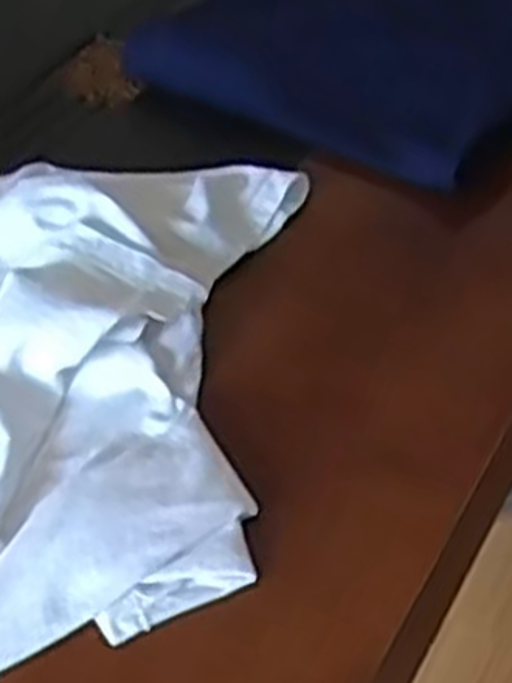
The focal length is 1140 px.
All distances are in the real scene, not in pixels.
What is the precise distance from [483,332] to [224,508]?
0.179 metres

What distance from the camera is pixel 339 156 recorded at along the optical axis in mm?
686

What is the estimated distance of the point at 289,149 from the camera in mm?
720

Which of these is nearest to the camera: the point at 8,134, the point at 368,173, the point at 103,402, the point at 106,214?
the point at 103,402

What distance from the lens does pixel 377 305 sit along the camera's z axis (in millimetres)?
588

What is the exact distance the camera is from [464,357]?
1.834 feet

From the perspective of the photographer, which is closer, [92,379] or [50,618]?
[50,618]

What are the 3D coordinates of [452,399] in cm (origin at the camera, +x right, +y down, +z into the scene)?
(9.4, 2.8, 53.8)

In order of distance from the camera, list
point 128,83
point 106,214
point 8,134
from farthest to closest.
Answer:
point 8,134 → point 128,83 → point 106,214

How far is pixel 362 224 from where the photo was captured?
0.642m

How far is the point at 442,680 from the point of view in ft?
3.723

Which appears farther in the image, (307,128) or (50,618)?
(307,128)

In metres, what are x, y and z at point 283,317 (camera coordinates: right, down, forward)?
(0.014, -0.012, 0.585)

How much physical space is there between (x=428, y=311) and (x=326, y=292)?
0.057m

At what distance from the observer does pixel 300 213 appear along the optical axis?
0.645m

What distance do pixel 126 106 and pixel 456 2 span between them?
0.233 m

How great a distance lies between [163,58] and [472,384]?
334 millimetres

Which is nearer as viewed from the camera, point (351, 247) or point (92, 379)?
point (92, 379)

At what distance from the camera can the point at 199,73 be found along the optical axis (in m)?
0.737

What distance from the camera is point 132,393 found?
0.529 meters

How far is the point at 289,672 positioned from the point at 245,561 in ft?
0.163

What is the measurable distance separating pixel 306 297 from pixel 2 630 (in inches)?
9.67

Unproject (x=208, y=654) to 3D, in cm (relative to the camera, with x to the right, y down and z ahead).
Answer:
(-1.8, 12.0, 43.5)
